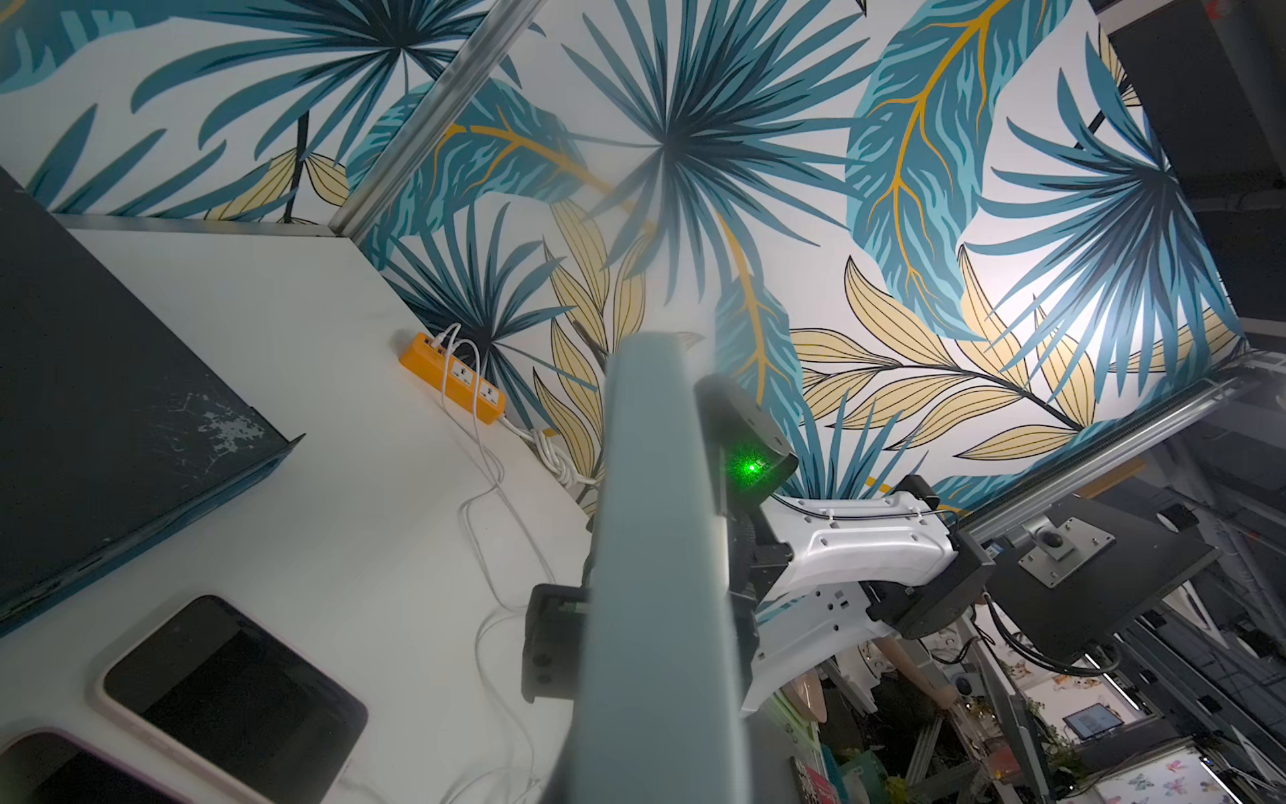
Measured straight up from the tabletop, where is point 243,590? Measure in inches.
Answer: 0.0 inches.
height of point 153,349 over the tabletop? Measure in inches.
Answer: 1.8 inches.
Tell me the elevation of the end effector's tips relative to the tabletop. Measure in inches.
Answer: 13.5 inches.
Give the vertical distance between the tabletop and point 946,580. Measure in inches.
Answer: 15.8 inches.
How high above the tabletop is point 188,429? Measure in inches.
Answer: 1.7 inches.
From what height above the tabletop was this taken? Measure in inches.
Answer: 15.7 inches.
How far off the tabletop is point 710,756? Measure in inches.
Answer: 14.5 inches.
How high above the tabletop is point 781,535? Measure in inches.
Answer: 13.0 inches.
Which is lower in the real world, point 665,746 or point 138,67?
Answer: Point 138,67.
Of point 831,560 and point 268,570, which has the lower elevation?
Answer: Point 268,570.
